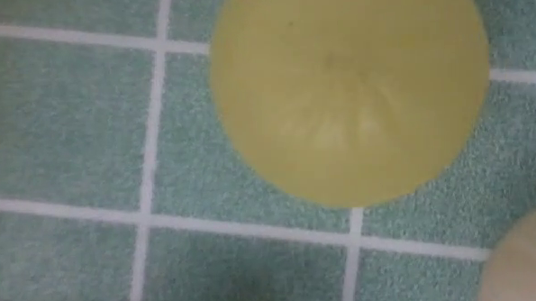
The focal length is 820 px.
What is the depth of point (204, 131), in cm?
18.5
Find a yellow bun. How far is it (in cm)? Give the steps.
Position in the image: (352, 52)
Endpoints: (217, 21), (479, 108)
Size in pixels = sqrt((479 - 217)**2 + (108 - 21)**2) = 276 px
Physical size ~ 5.3 cm
Distance = focal length * physical size / size in pixels = 820 * 5.3 / 276 = 15.7 cm
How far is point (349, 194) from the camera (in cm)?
15.8
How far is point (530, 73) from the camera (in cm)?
17.8
